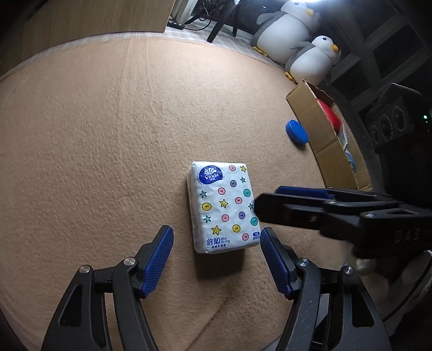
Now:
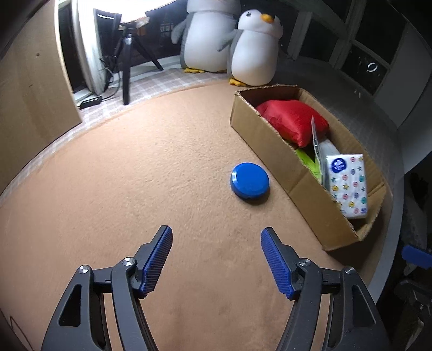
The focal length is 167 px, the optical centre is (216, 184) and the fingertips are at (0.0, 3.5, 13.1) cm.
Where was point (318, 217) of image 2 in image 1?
[334, 172]
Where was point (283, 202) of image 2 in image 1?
[312, 157]
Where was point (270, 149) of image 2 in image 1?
[314, 120]
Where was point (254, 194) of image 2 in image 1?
[301, 140]
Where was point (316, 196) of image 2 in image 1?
[337, 157]
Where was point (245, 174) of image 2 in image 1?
[296, 126]
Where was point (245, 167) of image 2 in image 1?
[295, 123]
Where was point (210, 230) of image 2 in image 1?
[273, 146]
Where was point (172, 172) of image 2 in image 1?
[251, 100]
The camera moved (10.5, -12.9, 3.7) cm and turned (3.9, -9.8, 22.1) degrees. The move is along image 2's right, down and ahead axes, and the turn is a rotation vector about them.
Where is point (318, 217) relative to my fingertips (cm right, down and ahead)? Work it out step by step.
In image 1: (334, 172)
Lens distortion: too large to triangulate
Depth ≈ 17.2 cm
Right of the camera ≈ 12.4 cm
Down from the camera ≈ 4.1 cm
From the fingertips = (right, down, depth) - fingertips = (12.4, 4.1, 17.2) - (0.0, 3.5, 13.1) = (12.4, 0.6, 4.1) cm
Between the fingers? no
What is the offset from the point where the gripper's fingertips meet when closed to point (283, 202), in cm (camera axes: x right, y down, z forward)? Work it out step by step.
In image 1: (312, 157)
Lens distortion: too large to triangulate
Depth ≈ 21.0 cm
Right of the camera ≈ 8.9 cm
Down from the camera ≈ 2.4 cm
From the fingertips = (right, down, depth) - fingertips = (8.9, 2.4, 21.0) - (0.0, 3.5, 13.1) = (8.9, -1.1, 7.9) cm
Between the fingers? no
